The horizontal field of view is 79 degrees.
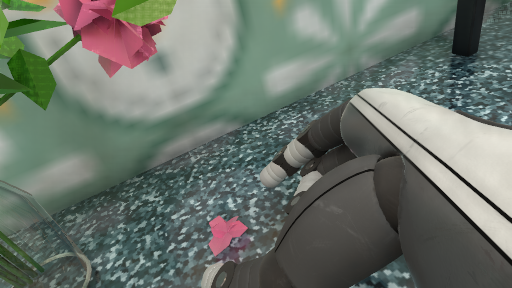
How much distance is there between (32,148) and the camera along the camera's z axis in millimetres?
258

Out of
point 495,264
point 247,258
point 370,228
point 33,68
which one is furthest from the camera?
point 247,258

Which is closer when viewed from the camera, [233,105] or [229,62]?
[229,62]

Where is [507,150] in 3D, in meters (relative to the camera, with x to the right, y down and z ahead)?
(0.049, 0.001, 0.060)

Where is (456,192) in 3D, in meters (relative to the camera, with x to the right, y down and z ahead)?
(0.039, 0.009, 0.061)

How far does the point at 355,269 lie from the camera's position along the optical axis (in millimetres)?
84

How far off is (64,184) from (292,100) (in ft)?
0.785

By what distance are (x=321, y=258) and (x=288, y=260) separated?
0.012 metres

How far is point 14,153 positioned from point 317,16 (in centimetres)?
29.9

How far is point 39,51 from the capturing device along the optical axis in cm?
23.1

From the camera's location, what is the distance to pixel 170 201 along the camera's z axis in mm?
262

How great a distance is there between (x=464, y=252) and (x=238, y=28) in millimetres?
268

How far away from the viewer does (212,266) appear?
0.147 m

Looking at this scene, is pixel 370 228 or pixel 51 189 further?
pixel 51 189

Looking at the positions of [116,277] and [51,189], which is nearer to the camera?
[116,277]

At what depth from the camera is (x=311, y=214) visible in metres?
0.088

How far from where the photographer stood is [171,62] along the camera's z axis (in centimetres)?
27.4

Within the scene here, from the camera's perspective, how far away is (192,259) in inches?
8.20

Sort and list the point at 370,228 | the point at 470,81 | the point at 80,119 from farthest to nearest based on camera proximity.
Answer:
the point at 470,81, the point at 80,119, the point at 370,228

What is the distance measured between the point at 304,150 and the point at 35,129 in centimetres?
22.1

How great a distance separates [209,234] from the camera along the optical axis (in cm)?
22.2

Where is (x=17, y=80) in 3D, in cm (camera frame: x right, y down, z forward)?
(-10.8, -2.9, 14.1)

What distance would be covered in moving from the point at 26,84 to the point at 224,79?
180 millimetres
